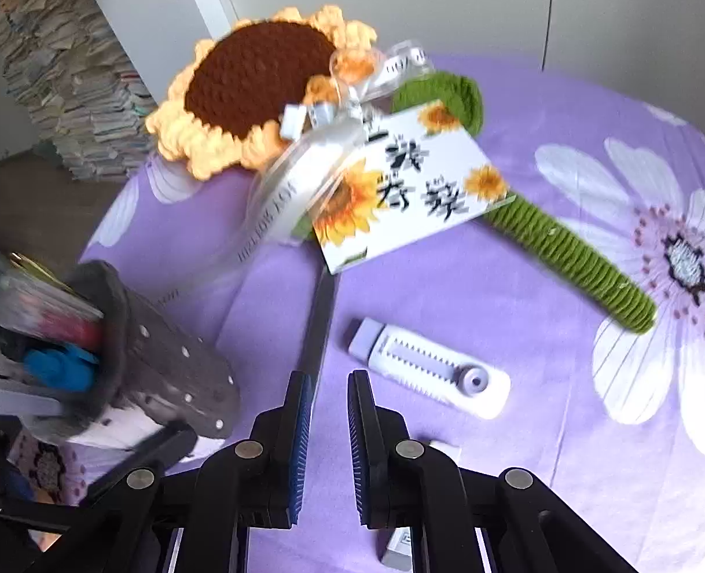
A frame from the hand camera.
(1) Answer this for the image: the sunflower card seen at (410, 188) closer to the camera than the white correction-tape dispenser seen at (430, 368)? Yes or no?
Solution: No
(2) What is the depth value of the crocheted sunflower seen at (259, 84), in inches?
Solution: 8.6 in
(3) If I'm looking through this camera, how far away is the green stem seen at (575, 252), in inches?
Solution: 6.6 in
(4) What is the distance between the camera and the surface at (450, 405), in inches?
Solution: 6.2 in
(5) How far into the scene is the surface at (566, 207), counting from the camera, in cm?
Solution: 20.5 cm
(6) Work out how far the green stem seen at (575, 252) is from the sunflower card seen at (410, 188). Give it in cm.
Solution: 9.9 cm
